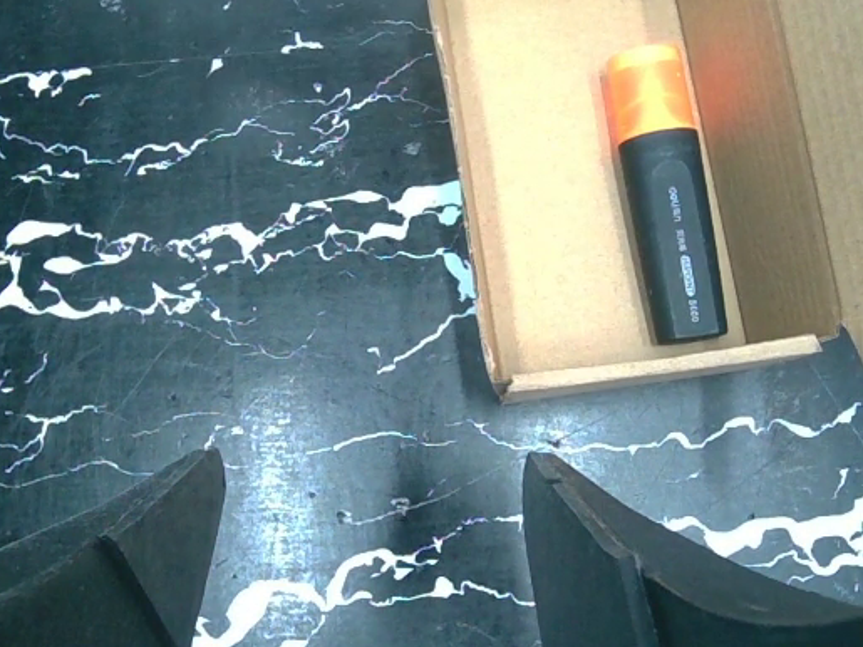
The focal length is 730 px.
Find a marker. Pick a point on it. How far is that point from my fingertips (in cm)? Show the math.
Where the fingertips would meet: at (366, 469), depth ~ 14.9 cm
Marker: at (647, 94), depth ~ 25.3 cm
Forward = object depth - fingertip depth = 25.3 - 14.9 = 10.4 cm
Right of the fingertips ~ 9.3 cm
Down from the fingertips ~ -11.8 cm
Distance = sqrt(forward**2 + right**2 + down**2) = sqrt(10.4**2 + 9.3**2 + (-11.8)**2) = 18.3 cm
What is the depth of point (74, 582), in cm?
8.3
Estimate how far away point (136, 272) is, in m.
0.279
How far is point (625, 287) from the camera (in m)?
0.261
